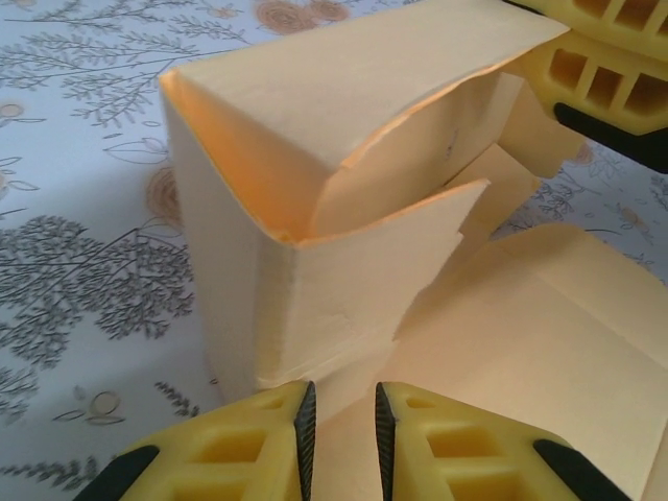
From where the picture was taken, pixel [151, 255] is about 6 inches away.
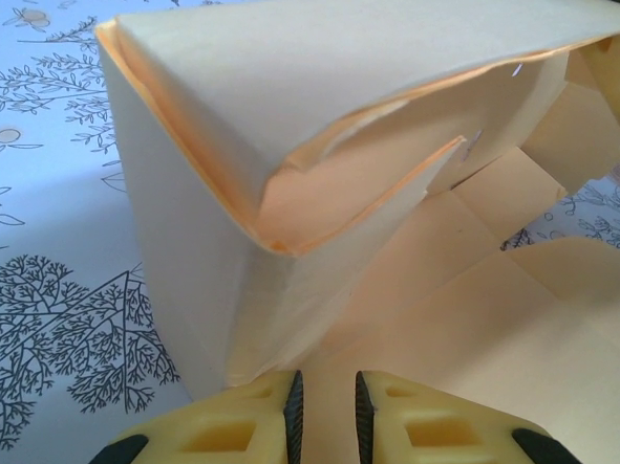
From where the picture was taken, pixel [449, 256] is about 7 inches away.
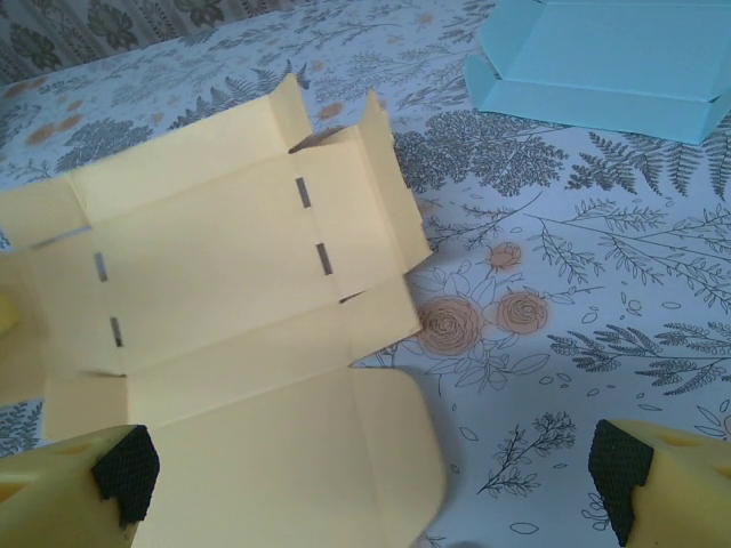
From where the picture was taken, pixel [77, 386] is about 10 inches away.
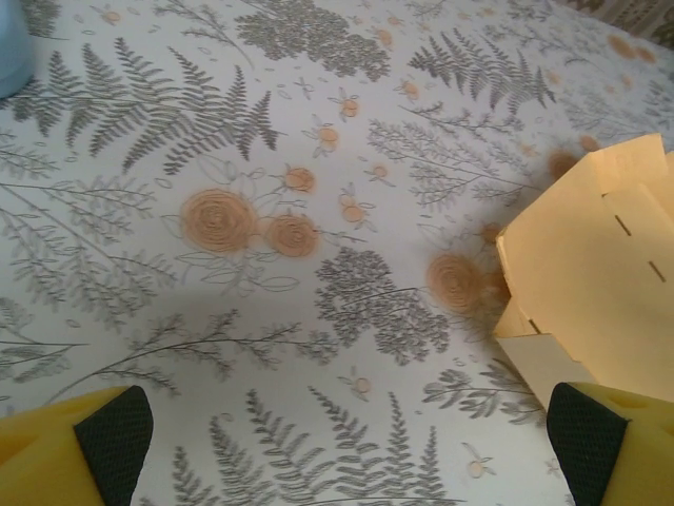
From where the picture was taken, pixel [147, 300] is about 8 inches away.
